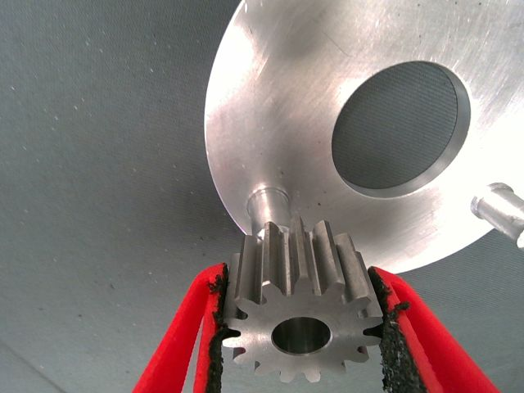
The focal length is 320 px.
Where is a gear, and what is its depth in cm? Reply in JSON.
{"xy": [303, 304], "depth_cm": 7.5}
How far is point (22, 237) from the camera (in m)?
0.125
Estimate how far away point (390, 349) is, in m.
0.076
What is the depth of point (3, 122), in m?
0.103
